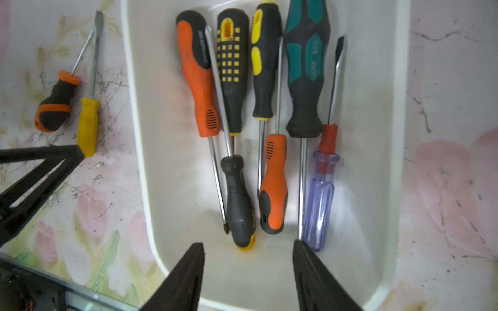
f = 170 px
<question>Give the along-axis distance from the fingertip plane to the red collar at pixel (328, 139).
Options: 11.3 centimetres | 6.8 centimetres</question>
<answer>6.8 centimetres</answer>
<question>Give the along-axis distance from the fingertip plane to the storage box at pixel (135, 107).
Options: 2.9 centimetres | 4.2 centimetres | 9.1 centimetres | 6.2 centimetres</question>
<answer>6.2 centimetres</answer>
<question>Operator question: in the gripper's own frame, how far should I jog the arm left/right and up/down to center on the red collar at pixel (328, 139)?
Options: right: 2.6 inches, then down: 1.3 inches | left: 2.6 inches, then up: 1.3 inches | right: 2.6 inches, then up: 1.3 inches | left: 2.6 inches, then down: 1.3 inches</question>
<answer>right: 2.6 inches, then up: 1.3 inches</answer>
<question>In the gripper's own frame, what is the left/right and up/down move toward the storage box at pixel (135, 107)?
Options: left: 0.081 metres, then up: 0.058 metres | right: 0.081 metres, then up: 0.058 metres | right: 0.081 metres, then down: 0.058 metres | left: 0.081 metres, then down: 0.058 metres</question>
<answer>left: 0.081 metres, then up: 0.058 metres</answer>
